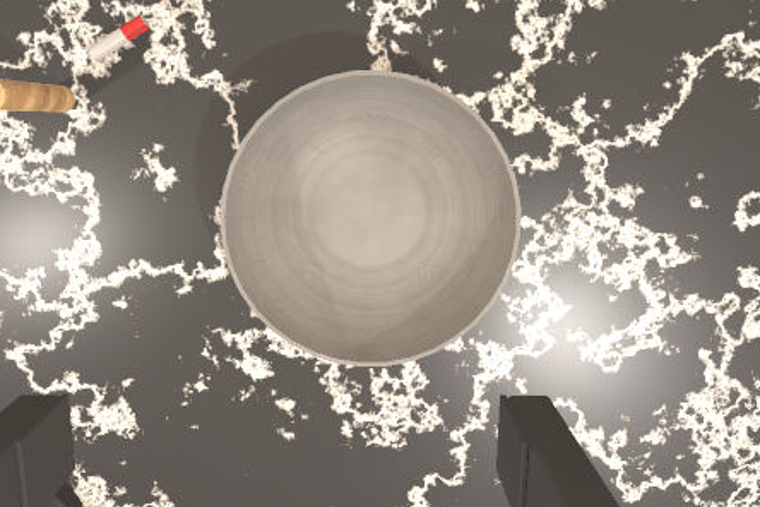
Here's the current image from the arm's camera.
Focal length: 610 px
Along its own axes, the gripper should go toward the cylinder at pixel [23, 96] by 7 inches to the left and 3 inches up.
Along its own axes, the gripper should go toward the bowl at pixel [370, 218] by 1 inch to the right and 0 inches up.
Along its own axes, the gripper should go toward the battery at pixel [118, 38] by 6 inches to the left and 5 inches up.
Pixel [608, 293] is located 14 inches from the end effector's fingertips.
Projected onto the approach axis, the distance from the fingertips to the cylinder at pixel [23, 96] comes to 9 inches.
